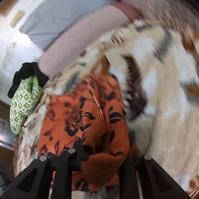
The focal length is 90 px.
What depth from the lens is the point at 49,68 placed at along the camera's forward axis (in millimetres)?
511

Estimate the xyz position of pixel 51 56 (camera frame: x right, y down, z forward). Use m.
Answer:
(-0.293, -0.277, 0.487)

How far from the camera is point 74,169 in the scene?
0.060 meters

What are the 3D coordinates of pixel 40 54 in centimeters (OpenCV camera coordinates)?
(-52.2, -42.6, 66.6)

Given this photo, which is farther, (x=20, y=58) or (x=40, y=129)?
(x=20, y=58)

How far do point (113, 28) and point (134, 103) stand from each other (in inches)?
17.31

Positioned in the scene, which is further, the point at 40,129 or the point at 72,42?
the point at 72,42

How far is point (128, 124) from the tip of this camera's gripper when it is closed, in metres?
0.072

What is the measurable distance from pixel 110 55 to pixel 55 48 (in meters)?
0.374

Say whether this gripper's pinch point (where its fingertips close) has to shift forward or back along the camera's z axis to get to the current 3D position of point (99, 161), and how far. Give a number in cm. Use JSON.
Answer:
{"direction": "back", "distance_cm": 6.7}

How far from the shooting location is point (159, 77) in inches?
6.73

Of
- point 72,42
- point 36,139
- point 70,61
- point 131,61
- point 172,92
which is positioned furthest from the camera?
point 70,61

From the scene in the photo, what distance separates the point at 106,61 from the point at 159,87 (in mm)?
213

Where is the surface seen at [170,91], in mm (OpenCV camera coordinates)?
(135, -19, 142)

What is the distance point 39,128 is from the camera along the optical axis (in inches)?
15.24

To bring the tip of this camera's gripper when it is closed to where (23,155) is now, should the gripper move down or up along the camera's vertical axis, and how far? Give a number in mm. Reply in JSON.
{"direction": "down", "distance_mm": 302}

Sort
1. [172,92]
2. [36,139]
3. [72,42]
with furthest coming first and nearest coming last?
1. [72,42]
2. [36,139]
3. [172,92]

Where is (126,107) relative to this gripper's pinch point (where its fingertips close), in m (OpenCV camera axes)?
(0.061, -0.032, 0.063)

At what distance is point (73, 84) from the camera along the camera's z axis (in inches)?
14.79

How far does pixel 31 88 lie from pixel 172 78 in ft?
2.382

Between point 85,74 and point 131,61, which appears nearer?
point 131,61

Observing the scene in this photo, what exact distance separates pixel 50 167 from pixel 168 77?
0.238 metres

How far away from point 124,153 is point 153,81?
0.552ft

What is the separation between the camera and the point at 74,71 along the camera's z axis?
0.419m

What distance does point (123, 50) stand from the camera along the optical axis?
0.290m

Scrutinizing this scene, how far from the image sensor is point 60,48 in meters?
0.462

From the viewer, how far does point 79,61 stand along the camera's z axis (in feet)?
1.486
